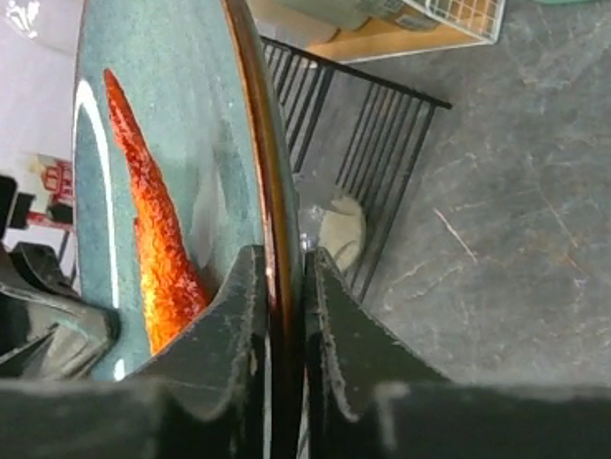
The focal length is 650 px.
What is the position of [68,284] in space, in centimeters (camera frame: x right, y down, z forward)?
(-12.5, 2.9, 34.1)

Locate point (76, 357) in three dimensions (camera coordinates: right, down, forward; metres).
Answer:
(-0.095, 0.053, 0.272)

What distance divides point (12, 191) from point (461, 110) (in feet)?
1.195

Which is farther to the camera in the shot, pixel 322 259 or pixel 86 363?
pixel 86 363

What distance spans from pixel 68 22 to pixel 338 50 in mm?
298

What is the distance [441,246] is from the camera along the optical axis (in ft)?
1.814

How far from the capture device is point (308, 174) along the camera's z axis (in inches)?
28.90

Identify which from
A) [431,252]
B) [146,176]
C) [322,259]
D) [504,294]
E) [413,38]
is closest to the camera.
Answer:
[322,259]

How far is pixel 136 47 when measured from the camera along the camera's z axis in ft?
0.677

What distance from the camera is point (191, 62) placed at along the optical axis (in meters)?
0.168

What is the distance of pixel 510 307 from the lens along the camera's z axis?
0.484m

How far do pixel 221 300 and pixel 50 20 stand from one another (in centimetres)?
48.3

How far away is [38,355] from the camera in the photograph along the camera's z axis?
11.33 inches

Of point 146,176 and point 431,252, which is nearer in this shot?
point 146,176

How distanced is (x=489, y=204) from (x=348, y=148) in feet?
0.674

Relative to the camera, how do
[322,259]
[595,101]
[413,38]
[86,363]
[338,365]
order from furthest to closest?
[413,38]
[595,101]
[86,363]
[322,259]
[338,365]

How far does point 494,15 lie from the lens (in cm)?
53.1

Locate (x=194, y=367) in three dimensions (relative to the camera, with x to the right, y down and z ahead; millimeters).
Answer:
(-14, 17, 84)

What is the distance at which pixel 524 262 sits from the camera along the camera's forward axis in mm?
480

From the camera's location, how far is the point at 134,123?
212 mm

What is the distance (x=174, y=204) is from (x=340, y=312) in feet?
0.335

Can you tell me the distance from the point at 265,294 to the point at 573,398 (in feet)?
0.280

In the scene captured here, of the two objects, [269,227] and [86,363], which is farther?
[86,363]
